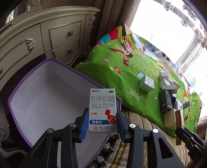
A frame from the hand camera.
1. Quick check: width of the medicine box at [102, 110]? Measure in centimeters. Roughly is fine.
4 cm
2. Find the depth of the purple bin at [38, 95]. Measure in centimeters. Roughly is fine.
26 cm
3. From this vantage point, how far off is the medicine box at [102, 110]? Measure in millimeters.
109 mm
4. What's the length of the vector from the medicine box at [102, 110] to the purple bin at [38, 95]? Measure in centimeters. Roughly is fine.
31 cm
